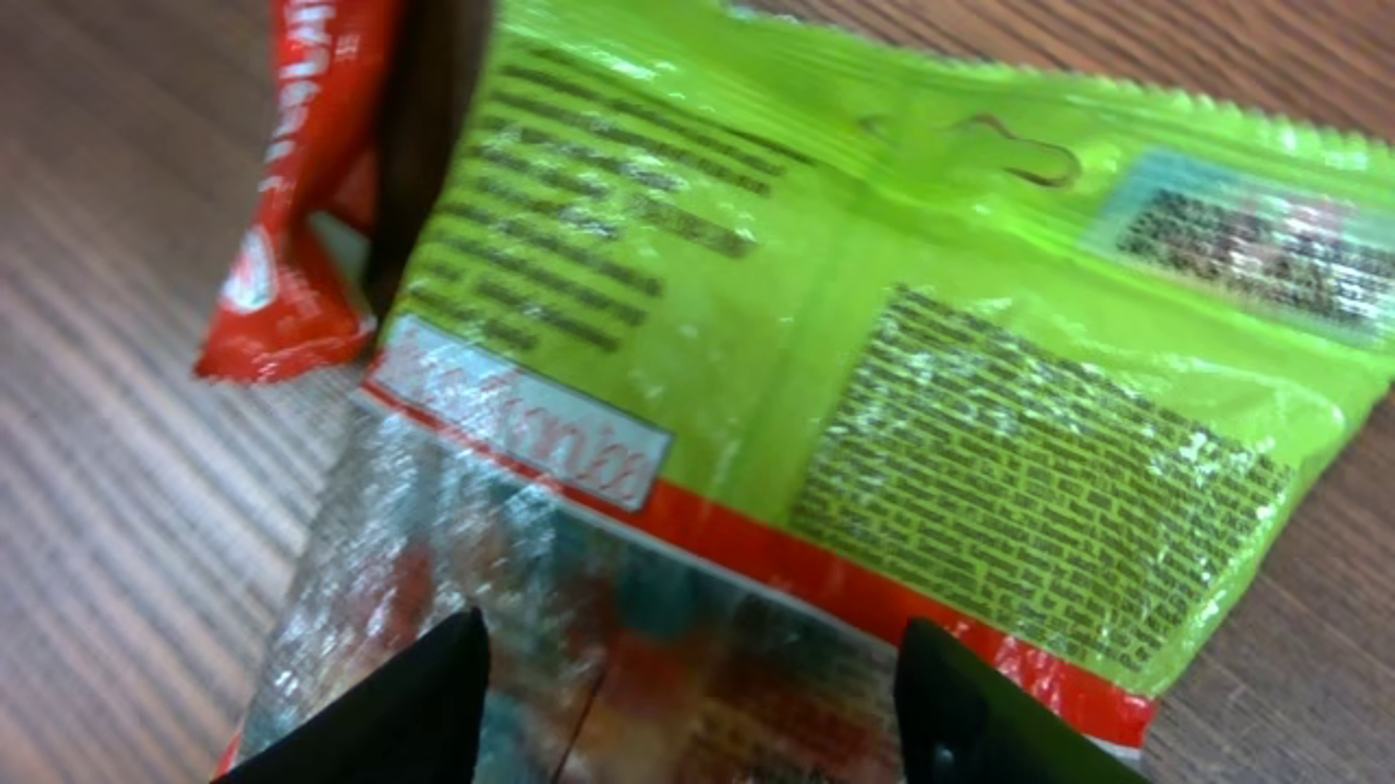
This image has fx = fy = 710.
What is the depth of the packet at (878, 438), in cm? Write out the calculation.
Real size ≈ 13.6 cm
Edge pixels: (383, 342), (1286, 518)
Apparent size = √((1286 − 383)² + (518 − 342)²) = 920 px
Depth = focal length × real size / apparent size = 710 × 13.6 / 920 = 10.5 cm
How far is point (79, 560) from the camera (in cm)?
14.5
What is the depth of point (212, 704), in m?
0.139
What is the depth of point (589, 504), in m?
0.104
